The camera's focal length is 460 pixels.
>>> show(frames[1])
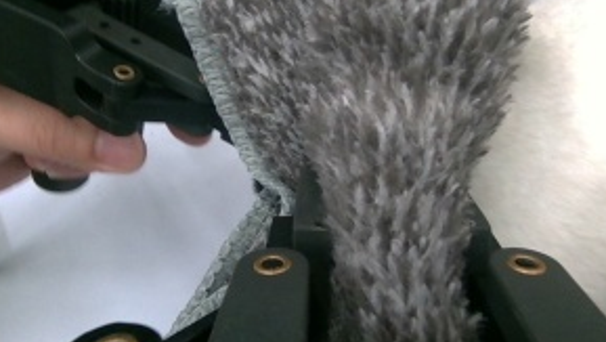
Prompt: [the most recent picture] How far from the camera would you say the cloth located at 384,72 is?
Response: 0.079 m

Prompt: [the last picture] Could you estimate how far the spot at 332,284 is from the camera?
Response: 0.080 m

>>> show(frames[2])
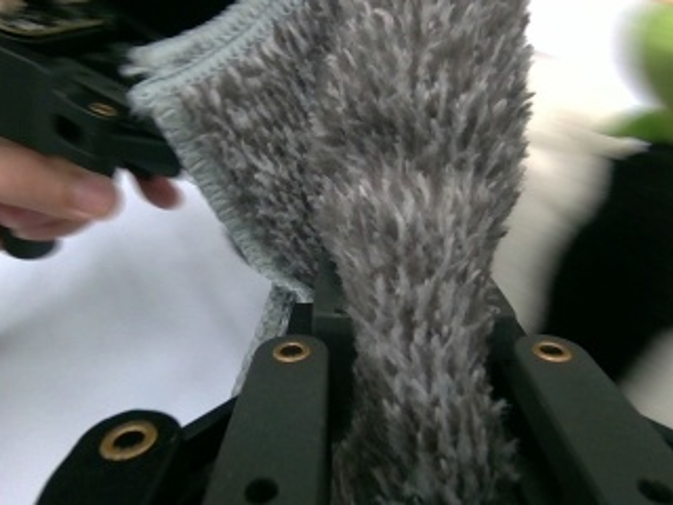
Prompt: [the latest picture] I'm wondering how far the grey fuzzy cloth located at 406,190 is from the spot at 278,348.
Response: 0.034 m

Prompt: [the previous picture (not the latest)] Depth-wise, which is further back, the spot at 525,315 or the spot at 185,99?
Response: the spot at 185,99

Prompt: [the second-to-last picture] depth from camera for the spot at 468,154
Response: 0.077 m

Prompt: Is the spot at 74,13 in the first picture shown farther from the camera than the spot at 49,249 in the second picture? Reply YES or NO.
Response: NO

